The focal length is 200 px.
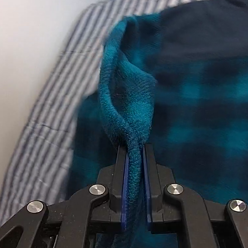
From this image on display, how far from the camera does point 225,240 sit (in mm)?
62

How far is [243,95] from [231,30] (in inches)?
3.37

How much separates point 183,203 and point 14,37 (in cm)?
40.1

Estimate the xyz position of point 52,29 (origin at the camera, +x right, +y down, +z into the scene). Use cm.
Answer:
(-15.7, -19.7, 37.5)

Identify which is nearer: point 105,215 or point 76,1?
point 105,215

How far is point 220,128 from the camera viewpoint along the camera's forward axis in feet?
0.53

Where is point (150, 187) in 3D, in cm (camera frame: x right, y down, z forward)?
(1.1, 2.8, 8.4)

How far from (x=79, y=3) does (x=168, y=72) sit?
32.7 cm

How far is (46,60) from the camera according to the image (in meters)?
0.39

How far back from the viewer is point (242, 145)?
146 millimetres

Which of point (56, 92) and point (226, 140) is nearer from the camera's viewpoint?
point (226, 140)

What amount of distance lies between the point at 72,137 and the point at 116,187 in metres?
0.22

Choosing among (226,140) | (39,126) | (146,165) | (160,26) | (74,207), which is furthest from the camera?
(39,126)

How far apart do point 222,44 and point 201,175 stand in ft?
0.47

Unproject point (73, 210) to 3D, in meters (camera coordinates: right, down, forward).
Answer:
(-0.019, 0.033, 0.069)

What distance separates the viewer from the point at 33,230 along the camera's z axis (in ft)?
0.19

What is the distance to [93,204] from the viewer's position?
0.246 ft

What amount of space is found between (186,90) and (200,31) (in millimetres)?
83

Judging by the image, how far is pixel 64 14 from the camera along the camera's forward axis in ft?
1.25

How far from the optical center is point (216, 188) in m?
0.14

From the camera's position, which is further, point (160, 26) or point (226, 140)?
point (160, 26)

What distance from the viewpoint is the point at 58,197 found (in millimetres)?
265

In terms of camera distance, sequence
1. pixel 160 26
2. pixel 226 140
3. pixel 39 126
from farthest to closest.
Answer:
pixel 39 126 → pixel 160 26 → pixel 226 140
